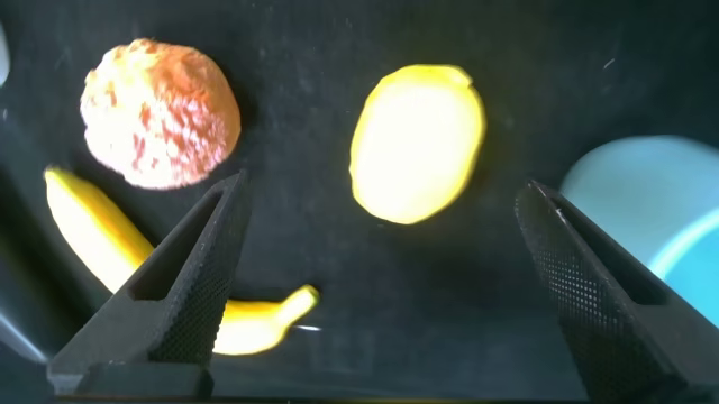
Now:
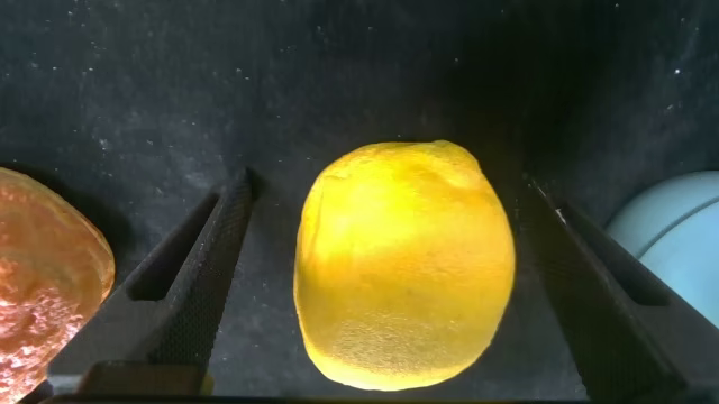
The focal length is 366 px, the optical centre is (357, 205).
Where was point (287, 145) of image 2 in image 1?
[362, 70]
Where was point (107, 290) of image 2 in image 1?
[233, 147]
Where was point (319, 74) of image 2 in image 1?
[389, 29]
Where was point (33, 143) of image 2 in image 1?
[226, 45]
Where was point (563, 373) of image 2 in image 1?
[536, 315]
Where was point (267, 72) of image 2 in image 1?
[361, 24]
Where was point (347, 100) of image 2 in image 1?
[402, 47]
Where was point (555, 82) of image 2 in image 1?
[528, 56]
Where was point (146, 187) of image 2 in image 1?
[276, 84]
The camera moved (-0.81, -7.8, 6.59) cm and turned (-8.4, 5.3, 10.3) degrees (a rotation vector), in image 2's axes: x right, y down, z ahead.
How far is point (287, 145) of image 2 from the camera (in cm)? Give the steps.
Same point in image 1: (362, 70)
Lens distortion: small
With the camera's turn undone = (362, 70) rotated by (8.4, -5.3, -10.3) degrees = (296, 9)
Disparity in y = 9 - 145 = -136 px
Pixels from centre = 9 - 205 = -196 px
Depth = (focal length * move down - pixels from centre * move ahead) / disparity = (366 * (-7.8) - (-196) * 6.59) / (-136) = (-2854.8 - (-1291.64)) / (-136) = -1563.16 / (-136) = 11.5 cm
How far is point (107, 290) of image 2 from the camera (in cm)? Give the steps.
Same point in image 1: (233, 147)
Lens distortion: small
With the camera's turn undone = (233, 147) rotated by (8.4, -5.3, -10.3) degrees = (175, 115)
Disparity in y = 115 - 290 = -175 px
Pixels from centre = 115 - 205 = -90 px
Depth = (focal length * move down - pixels from centre * move ahead) / disparity = (366 * (-7.8) - (-90) * 6.59) / (-175) = (-2854.8 - (-593.1)) / (-175) = -2261.7 / (-175) = 12.9 cm
